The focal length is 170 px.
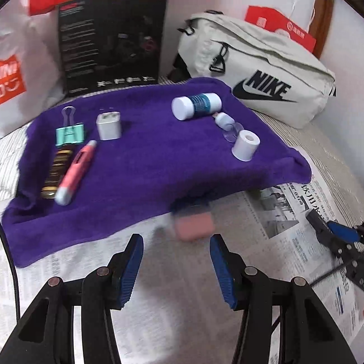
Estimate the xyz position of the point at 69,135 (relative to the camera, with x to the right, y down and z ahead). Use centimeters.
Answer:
(-15.0, -6.6, 19.0)

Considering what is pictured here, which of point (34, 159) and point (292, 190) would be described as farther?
point (292, 190)

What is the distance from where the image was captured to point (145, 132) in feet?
0.74

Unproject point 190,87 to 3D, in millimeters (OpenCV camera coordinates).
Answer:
(15, -171, 276)

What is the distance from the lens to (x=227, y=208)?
17.7cm

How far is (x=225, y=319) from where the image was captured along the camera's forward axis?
107mm

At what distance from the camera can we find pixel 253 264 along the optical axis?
0.14m

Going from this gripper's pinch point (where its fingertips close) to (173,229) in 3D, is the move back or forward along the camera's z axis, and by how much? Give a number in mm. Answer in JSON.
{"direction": "forward", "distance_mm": 28}

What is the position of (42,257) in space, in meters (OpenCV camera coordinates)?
(-0.135, 0.070, 0.113)

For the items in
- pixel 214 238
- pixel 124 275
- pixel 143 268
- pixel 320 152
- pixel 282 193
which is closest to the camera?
pixel 124 275

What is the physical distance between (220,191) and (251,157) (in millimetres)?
87

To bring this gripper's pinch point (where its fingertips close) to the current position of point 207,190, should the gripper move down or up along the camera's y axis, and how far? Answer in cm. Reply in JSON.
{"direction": "up", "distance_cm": 3.7}

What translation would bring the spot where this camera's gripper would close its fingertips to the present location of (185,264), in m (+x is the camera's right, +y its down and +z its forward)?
(0.007, 0.027, 0.009)

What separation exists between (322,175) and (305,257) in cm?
18.4

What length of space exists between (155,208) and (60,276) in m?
0.11

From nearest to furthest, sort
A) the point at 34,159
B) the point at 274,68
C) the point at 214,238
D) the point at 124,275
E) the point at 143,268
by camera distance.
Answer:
the point at 124,275 → the point at 214,238 → the point at 143,268 → the point at 34,159 → the point at 274,68

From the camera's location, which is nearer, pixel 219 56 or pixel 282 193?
pixel 282 193

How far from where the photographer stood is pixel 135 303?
110 mm

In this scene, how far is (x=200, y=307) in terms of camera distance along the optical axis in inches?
4.48

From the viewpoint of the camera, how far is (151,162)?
0.19 metres

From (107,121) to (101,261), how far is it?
160 mm

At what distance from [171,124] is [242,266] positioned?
8.46 inches

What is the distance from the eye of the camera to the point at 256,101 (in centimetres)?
30.4

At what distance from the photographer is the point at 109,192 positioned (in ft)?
0.54

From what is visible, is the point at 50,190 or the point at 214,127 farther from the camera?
the point at 214,127

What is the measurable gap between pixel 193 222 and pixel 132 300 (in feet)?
0.28

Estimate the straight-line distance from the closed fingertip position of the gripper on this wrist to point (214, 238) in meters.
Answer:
0.03
